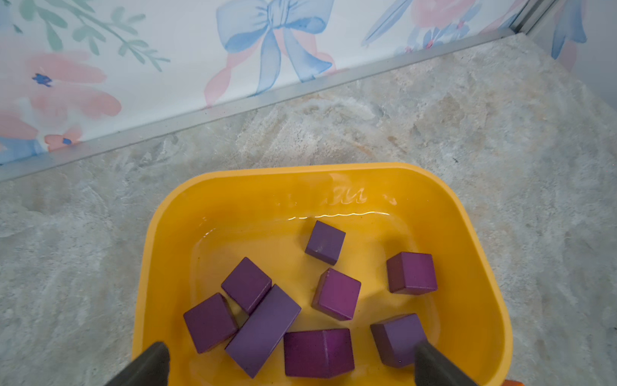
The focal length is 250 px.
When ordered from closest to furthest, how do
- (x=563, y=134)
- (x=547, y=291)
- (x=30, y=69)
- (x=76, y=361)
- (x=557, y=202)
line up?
(x=76, y=361), (x=30, y=69), (x=547, y=291), (x=557, y=202), (x=563, y=134)

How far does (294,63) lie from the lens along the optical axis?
0.35m

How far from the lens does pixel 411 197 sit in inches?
9.62

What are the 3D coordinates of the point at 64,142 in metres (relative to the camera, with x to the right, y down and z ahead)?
(-0.274, -0.053, 0.271)

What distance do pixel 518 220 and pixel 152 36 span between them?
427 mm

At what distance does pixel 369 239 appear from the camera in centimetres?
25.8

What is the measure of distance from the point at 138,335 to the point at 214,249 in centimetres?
9.4

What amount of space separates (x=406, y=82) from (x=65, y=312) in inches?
17.98

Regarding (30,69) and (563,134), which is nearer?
(30,69)

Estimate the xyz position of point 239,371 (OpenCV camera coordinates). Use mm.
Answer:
(-55, 132, 192)

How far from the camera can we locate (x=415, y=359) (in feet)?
0.31

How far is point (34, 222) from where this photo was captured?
0.22 meters

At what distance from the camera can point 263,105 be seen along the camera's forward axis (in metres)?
0.33

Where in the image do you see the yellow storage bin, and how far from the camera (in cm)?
(343, 189), 23.5 cm

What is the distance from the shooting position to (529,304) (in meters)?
0.26

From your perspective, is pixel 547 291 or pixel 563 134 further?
pixel 563 134

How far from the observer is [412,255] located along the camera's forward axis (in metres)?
0.23

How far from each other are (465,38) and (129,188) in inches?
22.77
